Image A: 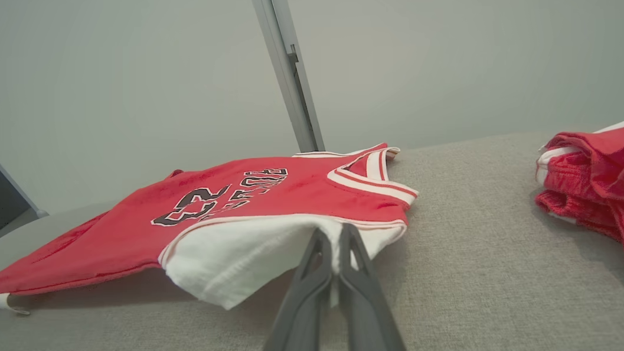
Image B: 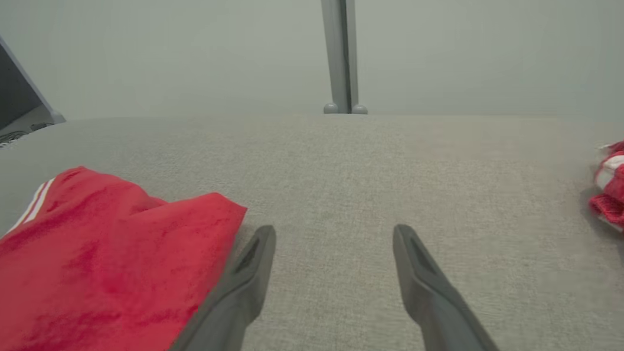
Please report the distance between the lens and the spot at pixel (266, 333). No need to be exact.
7 in
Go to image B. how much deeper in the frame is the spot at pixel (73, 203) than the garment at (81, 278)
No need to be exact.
2 in
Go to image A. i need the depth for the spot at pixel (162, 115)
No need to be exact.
31 in
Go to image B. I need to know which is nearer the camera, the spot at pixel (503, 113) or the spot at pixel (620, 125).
the spot at pixel (620, 125)
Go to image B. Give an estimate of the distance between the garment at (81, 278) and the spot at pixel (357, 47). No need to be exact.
25 in
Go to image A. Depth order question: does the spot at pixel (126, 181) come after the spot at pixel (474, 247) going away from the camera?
yes
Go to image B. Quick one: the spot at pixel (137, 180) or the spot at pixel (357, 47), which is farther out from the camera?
the spot at pixel (357, 47)
